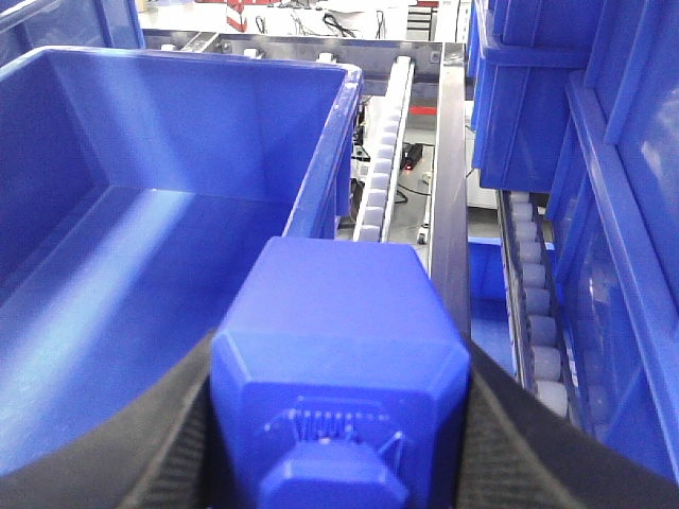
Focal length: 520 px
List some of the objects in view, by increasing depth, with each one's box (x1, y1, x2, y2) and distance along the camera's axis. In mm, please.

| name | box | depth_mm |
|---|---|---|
| blue plastic bin | [547, 71, 679, 480] | 351 |
| roller conveyor rail | [498, 191, 581, 427] | 452 |
| blue plastic bin | [468, 0, 603, 192] | 548 |
| roller conveyor rail | [353, 56, 413, 242] | 618 |
| blue plastic bin | [0, 48, 361, 474] | 632 |
| blue plastic bin | [0, 0, 144, 66] | 671 |

